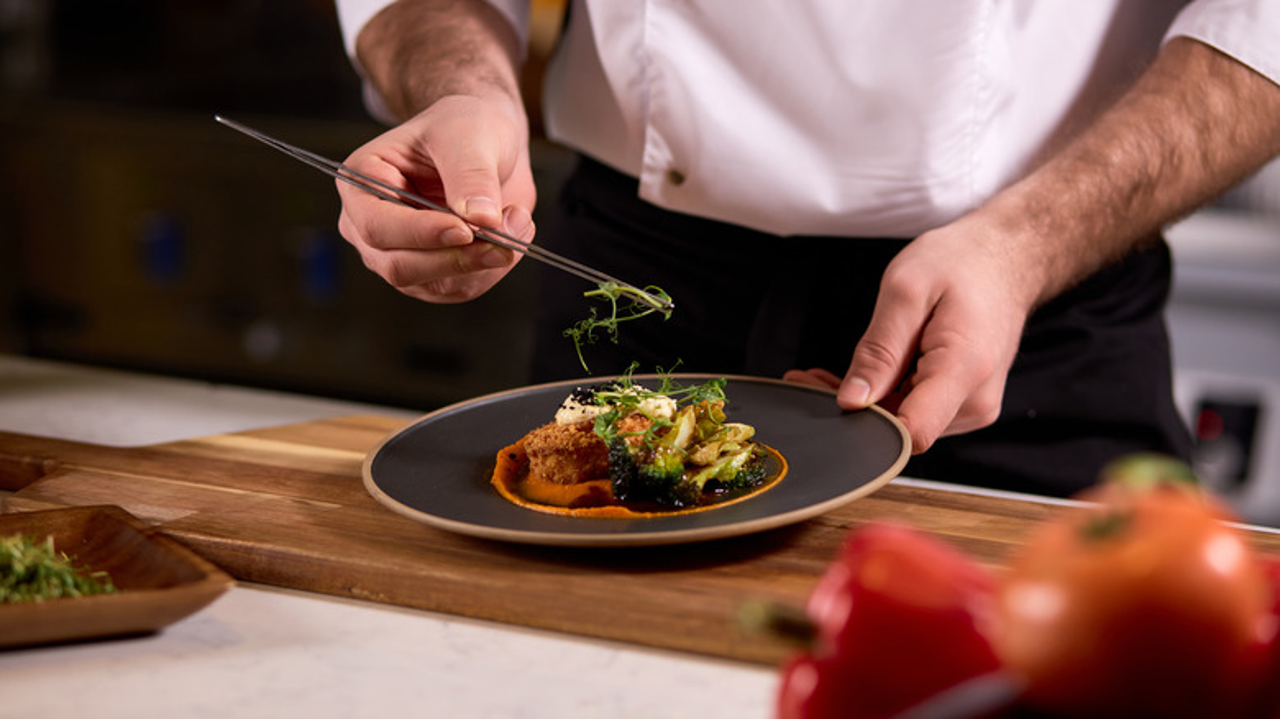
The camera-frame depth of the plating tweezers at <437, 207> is 812 millimeters.
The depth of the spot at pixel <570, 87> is 1062 millimeters.
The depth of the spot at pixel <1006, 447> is 996 millimeters.
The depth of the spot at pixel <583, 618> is 718 millimeters.
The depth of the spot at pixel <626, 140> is 1024 millimeters.
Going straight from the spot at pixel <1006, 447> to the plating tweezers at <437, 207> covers 372 millimeters.
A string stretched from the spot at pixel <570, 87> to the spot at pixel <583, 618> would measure 437 millimeters.
